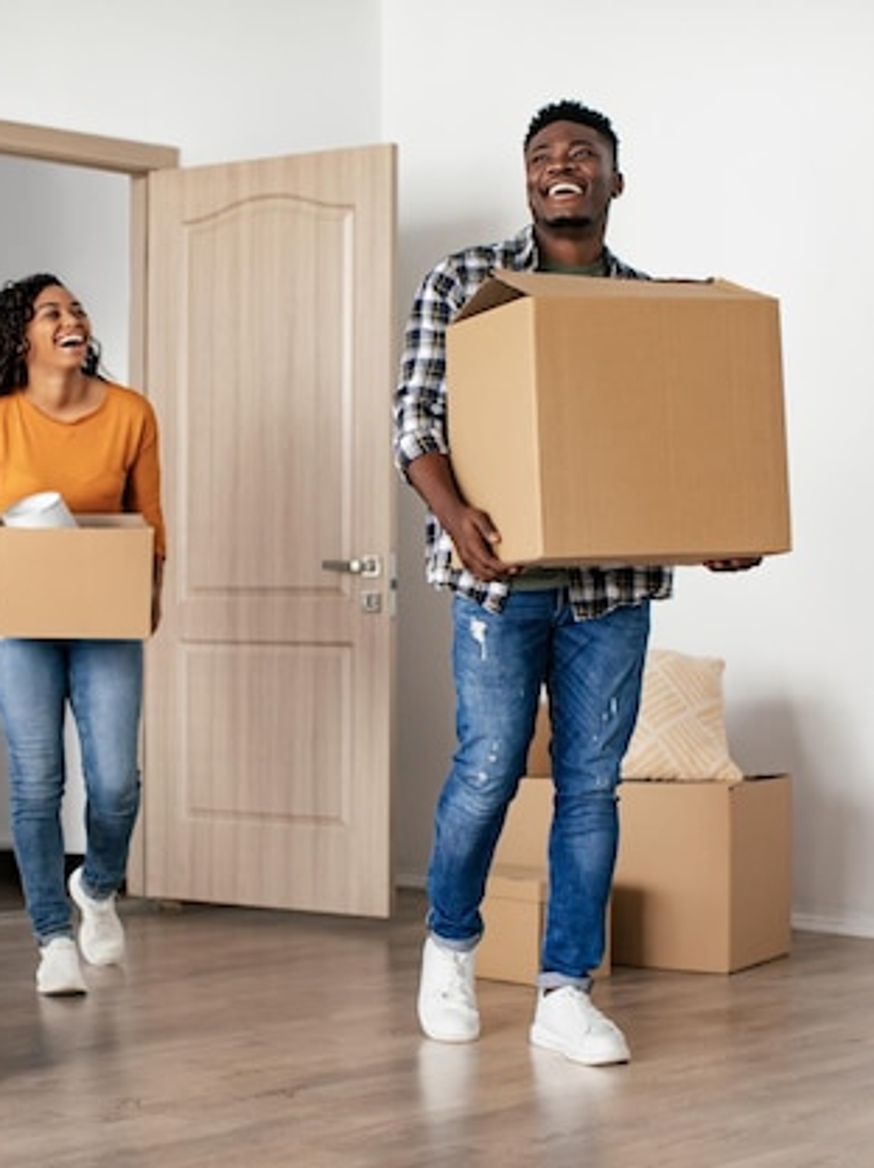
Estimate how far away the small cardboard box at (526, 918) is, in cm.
404.3
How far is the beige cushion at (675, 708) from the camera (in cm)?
435.9
